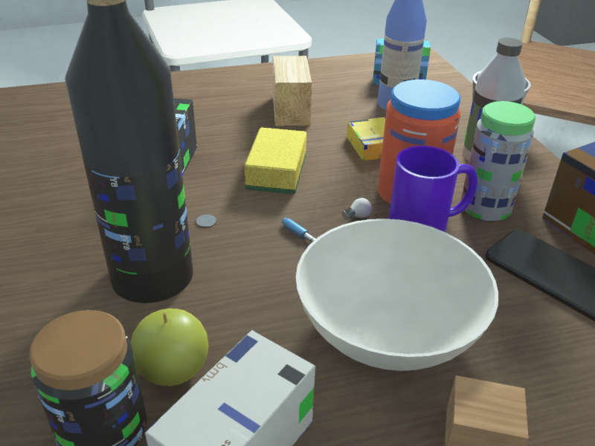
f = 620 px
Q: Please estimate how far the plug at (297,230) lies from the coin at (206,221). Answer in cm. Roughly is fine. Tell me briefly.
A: Just about 11 centimetres.
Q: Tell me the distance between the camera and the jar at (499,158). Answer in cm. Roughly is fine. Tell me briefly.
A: 70 centimetres.
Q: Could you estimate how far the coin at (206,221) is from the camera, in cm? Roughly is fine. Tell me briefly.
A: Depth: 75 centimetres.
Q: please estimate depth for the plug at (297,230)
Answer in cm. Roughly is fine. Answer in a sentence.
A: The camera is 73 centimetres from the plug at (297,230).
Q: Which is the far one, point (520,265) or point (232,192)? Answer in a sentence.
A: Point (232,192) is deeper.
